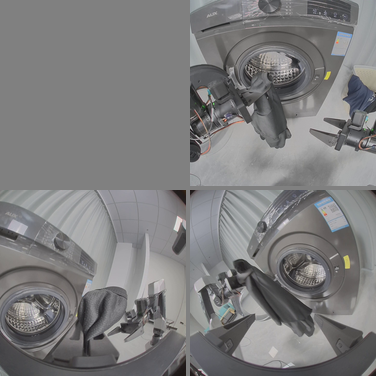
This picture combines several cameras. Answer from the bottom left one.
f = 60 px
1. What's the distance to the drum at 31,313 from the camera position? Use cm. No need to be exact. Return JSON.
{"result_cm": 33}
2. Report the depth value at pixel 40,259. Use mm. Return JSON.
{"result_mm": 135}
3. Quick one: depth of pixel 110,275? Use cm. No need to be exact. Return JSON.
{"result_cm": 249}
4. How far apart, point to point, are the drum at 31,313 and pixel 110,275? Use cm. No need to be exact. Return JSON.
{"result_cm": 252}
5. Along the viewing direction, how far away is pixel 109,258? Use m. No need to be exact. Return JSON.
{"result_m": 2.06}
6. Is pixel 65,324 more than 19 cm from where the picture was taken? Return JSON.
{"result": true}
